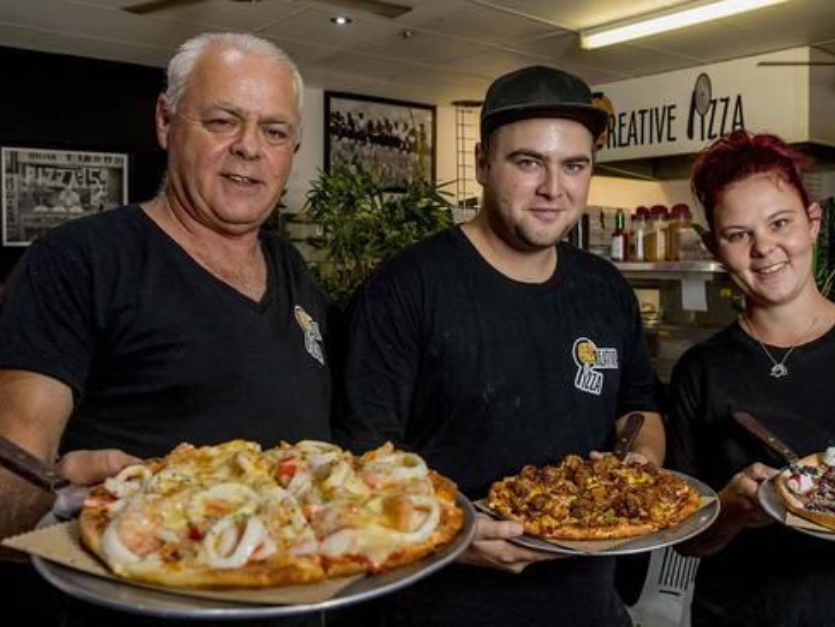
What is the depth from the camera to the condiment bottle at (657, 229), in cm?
467.6
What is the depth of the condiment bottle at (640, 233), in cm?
475.4
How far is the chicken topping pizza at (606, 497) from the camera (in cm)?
149.1
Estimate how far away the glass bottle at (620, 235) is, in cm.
480.9
